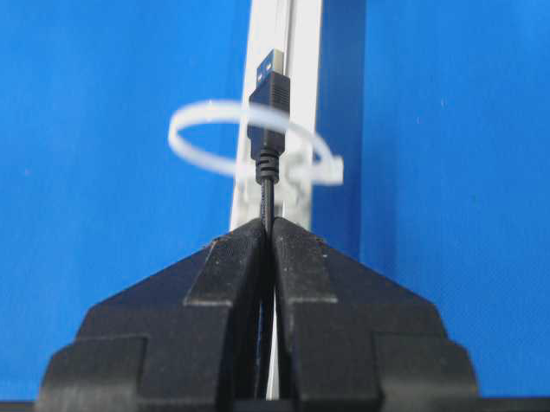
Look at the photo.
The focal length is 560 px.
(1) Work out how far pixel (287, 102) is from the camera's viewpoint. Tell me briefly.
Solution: Estimated at 17.1cm.
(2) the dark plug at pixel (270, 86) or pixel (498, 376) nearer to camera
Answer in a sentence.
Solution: It looks like the dark plug at pixel (270, 86) is nearer.
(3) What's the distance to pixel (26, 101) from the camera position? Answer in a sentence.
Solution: That's 24.8cm.
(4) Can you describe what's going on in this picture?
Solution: Black gripper fingers are pinching a dark cable with its metal-tipped end pointing up, in front of a white upright piece with a curved white loop, all over a blue surface.
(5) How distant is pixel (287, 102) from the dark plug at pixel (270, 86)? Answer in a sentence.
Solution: I'd say 0.7cm.
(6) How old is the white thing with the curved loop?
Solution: Can't tell from a photo.
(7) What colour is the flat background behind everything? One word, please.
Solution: Blue
